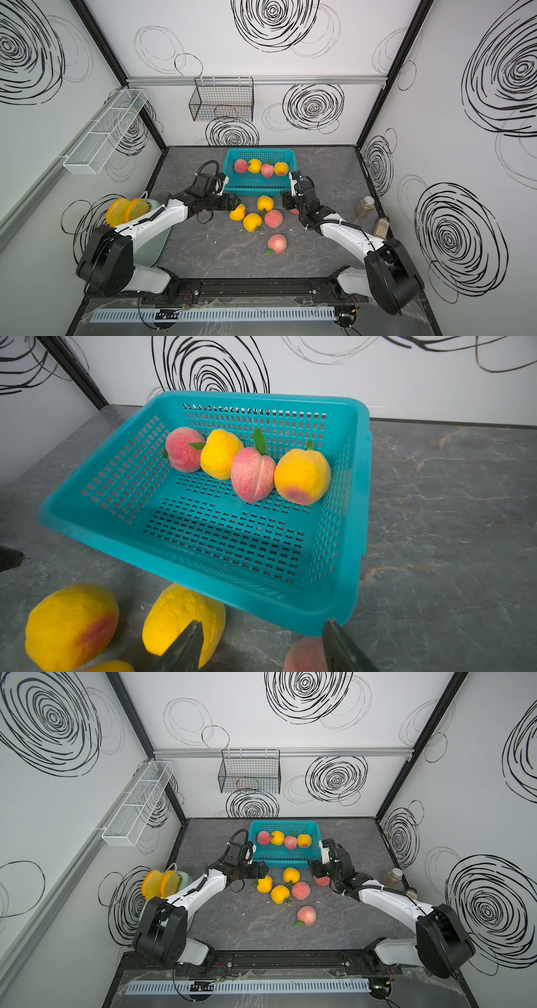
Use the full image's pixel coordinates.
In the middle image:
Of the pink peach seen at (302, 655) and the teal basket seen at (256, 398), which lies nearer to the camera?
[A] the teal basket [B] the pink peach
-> [B] the pink peach
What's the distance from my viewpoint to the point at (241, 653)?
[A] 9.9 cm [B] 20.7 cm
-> [B] 20.7 cm
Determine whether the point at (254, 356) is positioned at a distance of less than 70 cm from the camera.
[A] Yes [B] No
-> [A] Yes
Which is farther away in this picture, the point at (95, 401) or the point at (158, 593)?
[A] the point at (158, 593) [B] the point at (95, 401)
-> [B] the point at (95, 401)
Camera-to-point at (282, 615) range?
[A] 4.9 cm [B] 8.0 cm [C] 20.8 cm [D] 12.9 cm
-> [D] 12.9 cm
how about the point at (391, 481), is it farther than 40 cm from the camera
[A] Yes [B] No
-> [B] No
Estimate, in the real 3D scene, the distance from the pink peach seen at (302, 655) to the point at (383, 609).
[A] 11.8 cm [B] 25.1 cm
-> [A] 11.8 cm
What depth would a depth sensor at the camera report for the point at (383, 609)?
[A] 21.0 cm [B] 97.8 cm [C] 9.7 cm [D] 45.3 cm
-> [A] 21.0 cm
